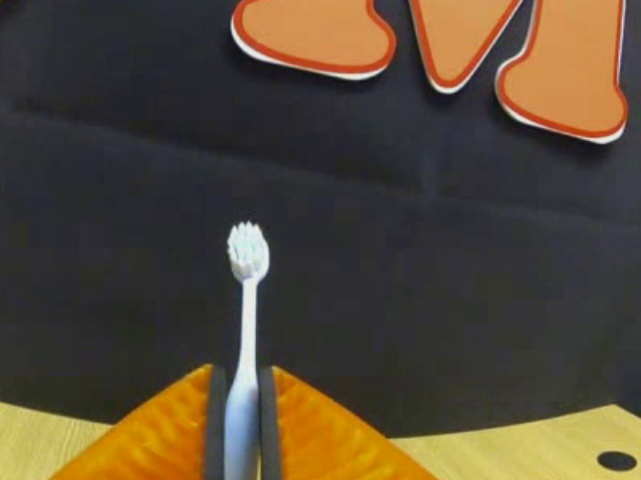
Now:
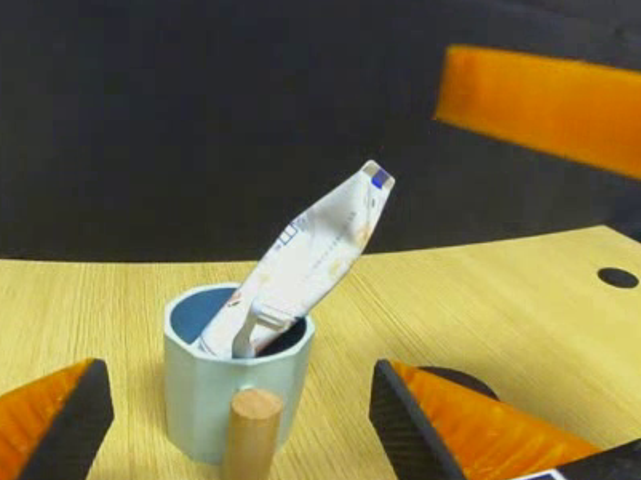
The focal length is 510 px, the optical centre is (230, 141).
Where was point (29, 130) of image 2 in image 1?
[31, 294]
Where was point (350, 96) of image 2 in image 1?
[371, 303]
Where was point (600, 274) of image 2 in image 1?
[599, 458]
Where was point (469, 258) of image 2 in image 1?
[466, 450]
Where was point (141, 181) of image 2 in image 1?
[139, 360]
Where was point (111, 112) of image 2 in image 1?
[117, 293]
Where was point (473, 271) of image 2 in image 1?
[467, 465]
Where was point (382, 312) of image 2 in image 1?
out of view
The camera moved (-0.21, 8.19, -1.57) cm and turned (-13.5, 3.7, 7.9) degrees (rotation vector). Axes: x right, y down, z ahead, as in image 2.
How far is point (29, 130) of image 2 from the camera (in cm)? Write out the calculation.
Match in image 1: (31, 294)
Lens distortion: too large to triangulate
Depth ~ 40.1 cm
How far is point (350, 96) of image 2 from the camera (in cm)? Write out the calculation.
Match in image 1: (371, 303)
Lens distortion: too large to triangulate
Depth ~ 42.7 cm
